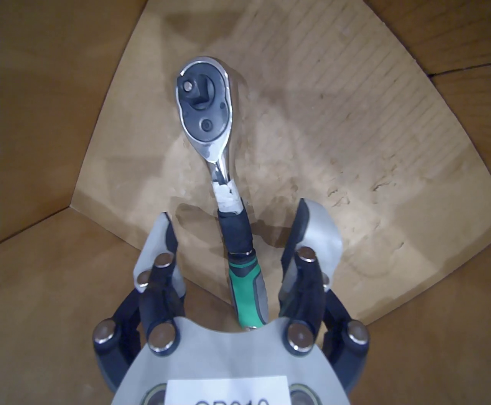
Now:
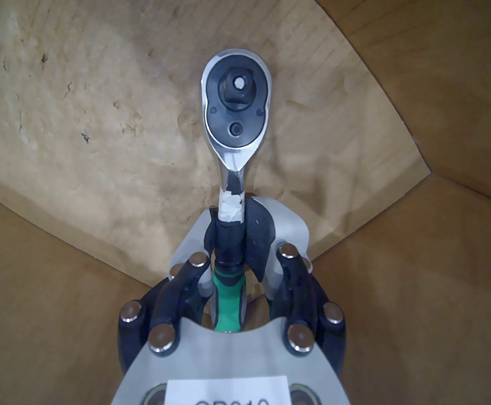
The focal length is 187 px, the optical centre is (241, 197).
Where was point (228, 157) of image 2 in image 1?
moved
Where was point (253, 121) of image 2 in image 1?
moved
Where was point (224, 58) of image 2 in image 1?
moved
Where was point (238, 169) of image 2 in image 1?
moved
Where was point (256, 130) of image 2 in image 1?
moved
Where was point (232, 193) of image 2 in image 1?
moved
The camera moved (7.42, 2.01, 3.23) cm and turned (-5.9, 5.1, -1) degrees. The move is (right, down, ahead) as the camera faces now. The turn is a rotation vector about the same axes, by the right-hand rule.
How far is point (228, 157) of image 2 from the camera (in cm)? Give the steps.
Match in image 1: it moved, so can't triangulate
Depth by eye ≈ 9.0 cm
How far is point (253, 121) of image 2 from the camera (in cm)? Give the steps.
Match in image 1: it moved, so can't triangulate
Depth by eye ≈ 8.4 cm
